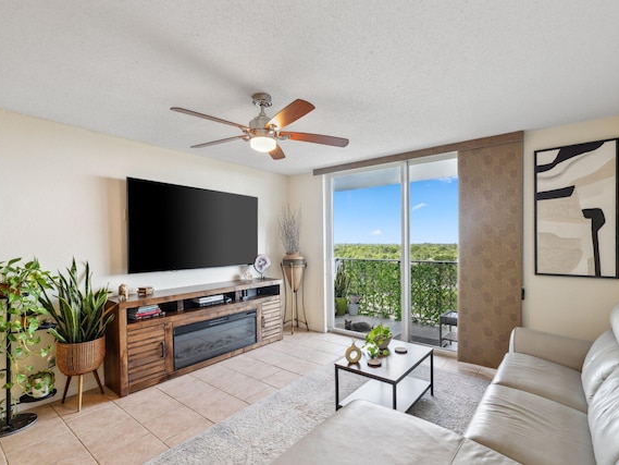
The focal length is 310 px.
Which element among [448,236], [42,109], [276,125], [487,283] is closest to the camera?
[276,125]

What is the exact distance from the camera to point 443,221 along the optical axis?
3855 mm

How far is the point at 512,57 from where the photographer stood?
5.83 ft

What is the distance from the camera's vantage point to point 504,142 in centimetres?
307

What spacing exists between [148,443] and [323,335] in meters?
2.66

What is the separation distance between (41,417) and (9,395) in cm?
30

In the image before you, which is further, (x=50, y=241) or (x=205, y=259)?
(x=205, y=259)

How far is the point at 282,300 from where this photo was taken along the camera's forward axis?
4698 millimetres

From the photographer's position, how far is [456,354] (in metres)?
3.57

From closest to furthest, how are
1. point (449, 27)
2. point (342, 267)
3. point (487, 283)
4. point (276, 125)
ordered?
1. point (449, 27)
2. point (276, 125)
3. point (487, 283)
4. point (342, 267)

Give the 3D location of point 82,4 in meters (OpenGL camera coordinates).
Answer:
(-1.01, 1.01, -1.41)

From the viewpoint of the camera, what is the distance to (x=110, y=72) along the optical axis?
77.7 inches

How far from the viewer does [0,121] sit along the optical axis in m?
2.55

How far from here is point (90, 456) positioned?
204 centimetres

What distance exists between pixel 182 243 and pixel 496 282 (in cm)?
341

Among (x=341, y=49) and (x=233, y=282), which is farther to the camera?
(x=233, y=282)

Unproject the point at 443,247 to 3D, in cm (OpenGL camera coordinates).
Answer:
(171, -20, -393)

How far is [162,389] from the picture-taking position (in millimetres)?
2934

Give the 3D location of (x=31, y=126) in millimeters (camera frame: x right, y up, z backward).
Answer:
(-2348, 890, -2697)

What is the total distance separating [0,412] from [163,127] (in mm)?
2610

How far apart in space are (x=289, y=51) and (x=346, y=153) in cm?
211

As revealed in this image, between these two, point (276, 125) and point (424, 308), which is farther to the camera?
point (424, 308)

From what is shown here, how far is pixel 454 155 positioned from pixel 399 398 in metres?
2.60
